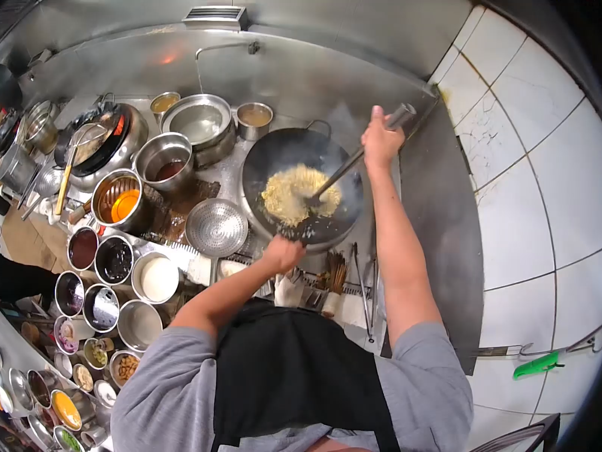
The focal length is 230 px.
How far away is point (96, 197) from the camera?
595 mm

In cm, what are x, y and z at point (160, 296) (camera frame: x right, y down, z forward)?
(-44.1, 22.4, 60.9)

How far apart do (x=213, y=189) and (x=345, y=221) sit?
1.821ft

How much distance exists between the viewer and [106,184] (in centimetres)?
60.7

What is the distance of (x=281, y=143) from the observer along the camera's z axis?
2.582ft

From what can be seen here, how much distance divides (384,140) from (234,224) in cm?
63.0

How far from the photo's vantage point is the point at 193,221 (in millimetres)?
787

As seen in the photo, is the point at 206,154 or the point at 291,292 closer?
the point at 291,292

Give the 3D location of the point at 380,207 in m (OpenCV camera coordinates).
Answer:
(0.156, -0.036, 0.433)

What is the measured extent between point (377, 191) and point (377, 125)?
13.3 cm

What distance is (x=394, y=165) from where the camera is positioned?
1.076 meters

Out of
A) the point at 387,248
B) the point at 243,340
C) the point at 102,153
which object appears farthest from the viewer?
the point at 102,153

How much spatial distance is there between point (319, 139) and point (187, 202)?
588 millimetres

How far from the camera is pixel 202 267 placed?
74.3cm

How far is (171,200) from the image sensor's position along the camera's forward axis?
82.1 cm

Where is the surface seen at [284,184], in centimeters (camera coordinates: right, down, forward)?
(-5.8, -15.0, 82.8)

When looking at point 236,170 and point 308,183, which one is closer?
point 308,183

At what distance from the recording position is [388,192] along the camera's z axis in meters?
0.421

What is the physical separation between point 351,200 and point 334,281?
0.965 ft

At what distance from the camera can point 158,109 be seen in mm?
897

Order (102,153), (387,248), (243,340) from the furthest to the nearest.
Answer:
(102,153) > (387,248) > (243,340)

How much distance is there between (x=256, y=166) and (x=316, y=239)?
30.7 cm

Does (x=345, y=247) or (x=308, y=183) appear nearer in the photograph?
(x=308, y=183)
